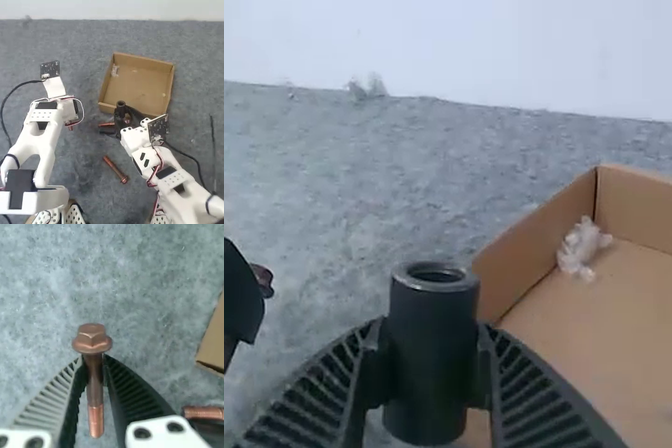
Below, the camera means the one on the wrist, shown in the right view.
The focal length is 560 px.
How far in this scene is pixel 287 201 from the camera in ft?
1.298

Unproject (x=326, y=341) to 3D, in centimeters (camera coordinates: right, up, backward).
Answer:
(-5.6, -5.4, -26.0)

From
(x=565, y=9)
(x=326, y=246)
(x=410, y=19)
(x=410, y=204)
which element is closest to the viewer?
(x=326, y=246)

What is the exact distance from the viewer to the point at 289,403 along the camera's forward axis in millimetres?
93

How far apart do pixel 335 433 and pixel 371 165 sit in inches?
13.78

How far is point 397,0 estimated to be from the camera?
0.502m

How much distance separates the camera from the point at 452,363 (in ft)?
0.378

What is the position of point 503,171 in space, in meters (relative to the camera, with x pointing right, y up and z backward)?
(0.039, 0.038, -0.395)

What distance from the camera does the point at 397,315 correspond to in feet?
0.379

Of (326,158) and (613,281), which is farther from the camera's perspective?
(326,158)

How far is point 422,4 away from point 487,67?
7.8 centimetres

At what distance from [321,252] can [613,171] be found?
172 millimetres

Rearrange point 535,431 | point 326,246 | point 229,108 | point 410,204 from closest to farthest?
point 535,431 → point 326,246 → point 410,204 → point 229,108

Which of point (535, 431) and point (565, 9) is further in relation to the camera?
point (565, 9)

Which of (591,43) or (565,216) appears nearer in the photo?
(565,216)

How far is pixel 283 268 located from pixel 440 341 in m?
0.231

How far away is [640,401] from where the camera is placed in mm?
211

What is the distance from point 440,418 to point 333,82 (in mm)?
527

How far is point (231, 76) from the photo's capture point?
0.676m

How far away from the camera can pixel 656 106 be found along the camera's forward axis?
43.3 cm

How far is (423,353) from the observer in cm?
11.4

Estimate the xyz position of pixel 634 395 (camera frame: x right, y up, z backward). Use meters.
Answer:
(0.071, -0.065, -0.213)

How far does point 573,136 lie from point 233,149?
0.287 meters
